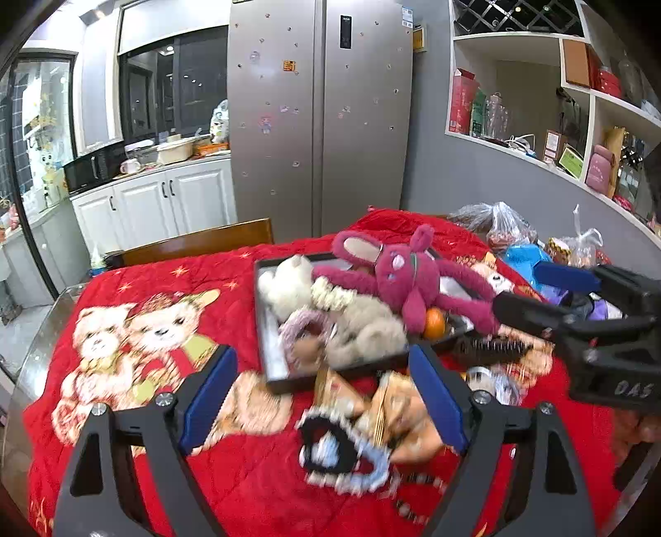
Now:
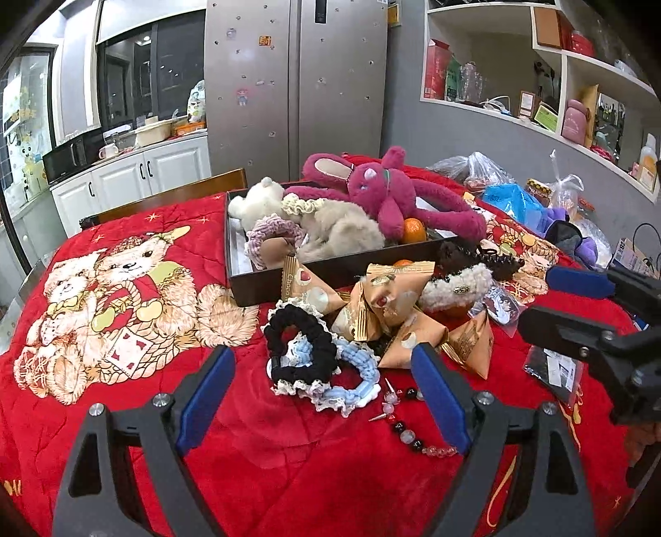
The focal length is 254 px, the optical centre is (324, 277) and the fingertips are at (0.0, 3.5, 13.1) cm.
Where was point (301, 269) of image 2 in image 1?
[331, 380]
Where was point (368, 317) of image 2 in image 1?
[385, 428]
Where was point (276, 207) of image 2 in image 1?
[306, 297]
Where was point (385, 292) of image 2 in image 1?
[401, 414]
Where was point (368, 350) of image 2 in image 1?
[382, 449]
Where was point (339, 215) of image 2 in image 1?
[367, 319]
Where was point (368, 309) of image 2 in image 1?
[386, 420]
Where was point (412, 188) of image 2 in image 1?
[437, 275]
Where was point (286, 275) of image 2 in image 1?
[318, 383]
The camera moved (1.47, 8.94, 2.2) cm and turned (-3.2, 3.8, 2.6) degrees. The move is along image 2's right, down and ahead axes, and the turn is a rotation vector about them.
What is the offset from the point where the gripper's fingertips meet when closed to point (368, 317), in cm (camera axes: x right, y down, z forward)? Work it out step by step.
In image 1: (385, 428)
Lens distortion: too large to triangulate
Estimated depth ≈ 17.8 cm
Right of the camera ≈ 3.2 cm
Down from the camera ≈ 2.9 cm
From the fingertips = (right, down, depth) − fingertips = (3.2, 2.9, 17.8) − (0.0, 3.5, 13.1) = (3.2, -0.6, 4.7) cm
Would closing now pinch that exact spot? no
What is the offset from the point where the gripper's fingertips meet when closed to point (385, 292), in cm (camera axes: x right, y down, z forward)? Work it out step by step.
In image 1: (401, 414)
Lens distortion: too large to triangulate
Estimated depth ≈ 16.8 cm
Right of the camera ≈ 4.2 cm
Down from the camera ≈ 1.1 cm
From the fingertips = (right, down, depth) − fingertips = (4.2, 1.1, 16.8) − (0.0, 3.5, 13.1) = (4.2, -2.4, 3.7) cm
Would closing now pinch that exact spot? no
